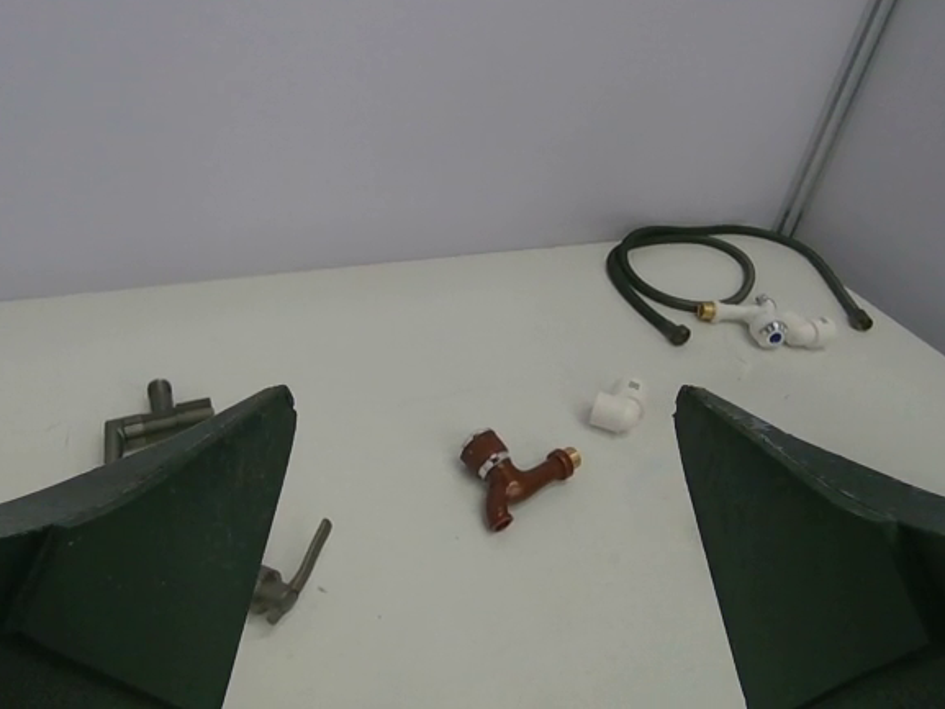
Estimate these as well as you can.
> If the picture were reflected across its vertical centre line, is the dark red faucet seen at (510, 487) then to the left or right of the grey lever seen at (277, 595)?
left
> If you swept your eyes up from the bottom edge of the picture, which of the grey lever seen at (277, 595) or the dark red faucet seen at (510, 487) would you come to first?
the grey lever
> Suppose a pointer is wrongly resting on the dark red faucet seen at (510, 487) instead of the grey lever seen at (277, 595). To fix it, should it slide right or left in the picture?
left
